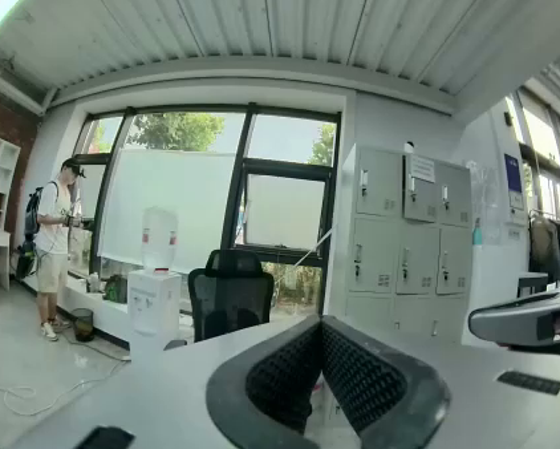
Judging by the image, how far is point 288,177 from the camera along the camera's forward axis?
189.1 cm

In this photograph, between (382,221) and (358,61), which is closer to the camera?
(382,221)

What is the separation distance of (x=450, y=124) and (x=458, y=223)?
130.0 centimetres

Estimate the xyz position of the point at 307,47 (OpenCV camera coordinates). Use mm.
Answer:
(184, -1594, 1433)

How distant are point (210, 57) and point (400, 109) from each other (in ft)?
6.318

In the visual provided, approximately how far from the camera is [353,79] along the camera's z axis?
1.480 metres

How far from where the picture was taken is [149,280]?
1.266 m

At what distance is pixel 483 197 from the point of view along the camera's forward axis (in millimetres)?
982

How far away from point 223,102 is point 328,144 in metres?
1.218

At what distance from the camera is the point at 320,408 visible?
105.9 cm

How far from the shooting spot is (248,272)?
1231 mm

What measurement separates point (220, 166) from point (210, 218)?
1.687 feet

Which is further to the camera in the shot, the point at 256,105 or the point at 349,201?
the point at 256,105

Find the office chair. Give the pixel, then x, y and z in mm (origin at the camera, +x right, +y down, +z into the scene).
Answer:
[230,295], at (-301, 418, 1157)

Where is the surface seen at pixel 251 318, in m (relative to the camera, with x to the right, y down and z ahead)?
(-0.179, 0.551, 1.134)

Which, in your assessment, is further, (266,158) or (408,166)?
(266,158)

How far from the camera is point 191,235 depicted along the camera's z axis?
1.876 m

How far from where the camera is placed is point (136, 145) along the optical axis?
2098 mm
